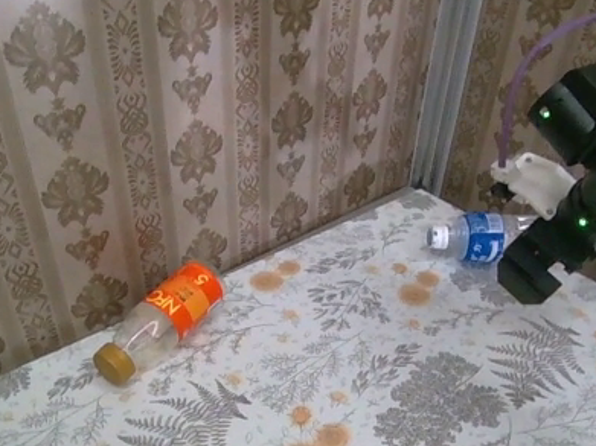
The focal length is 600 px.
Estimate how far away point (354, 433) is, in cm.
56.2
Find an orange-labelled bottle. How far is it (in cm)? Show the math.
Pixel: (171, 309)
Opposite edges: (104, 377), (212, 269)
Size in pixels = sqrt((212 - 104)^2 + (377 - 269)^2) = 153 px
Real size: about 15.7 cm
Depth = focal length * real size / size in pixels = 600 * 15.7 / 153 = 61.6 cm
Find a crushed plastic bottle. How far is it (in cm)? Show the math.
Pixel: (476, 239)
Opposite edges: (481, 213), (481, 262)
Size in pixels = 262 - 213 = 49 px
Real size: about 6.2 cm
Depth = focal length * real size / size in pixels = 600 * 6.2 / 49 = 75.9 cm
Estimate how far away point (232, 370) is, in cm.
61.6
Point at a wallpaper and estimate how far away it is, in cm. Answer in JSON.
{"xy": [57, 111], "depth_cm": 52.2}
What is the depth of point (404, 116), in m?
0.884
